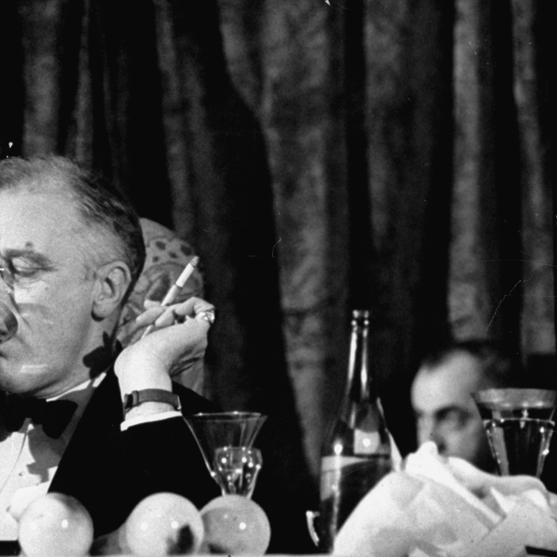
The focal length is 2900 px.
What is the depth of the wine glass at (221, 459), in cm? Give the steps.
Edge pixels: (227, 411), (227, 495)
Real size ≈ 8.3 cm
Size in the image = 495 − 411 = 84 px
Distance from the camera = focal length × real size / size in the image = 2900 × 8.3 / 84 = 286.5 cm
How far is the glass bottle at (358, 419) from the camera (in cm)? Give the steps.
Edge pixels: (353, 310), (338, 531)
Real size ≈ 22.1 cm
Size in the image = √((353 − 338)² + (531 − 310)²) = 222 px
Distance from the camera = focal length × real size / size in the image = 2900 × 22.1 / 222 = 288.7 cm
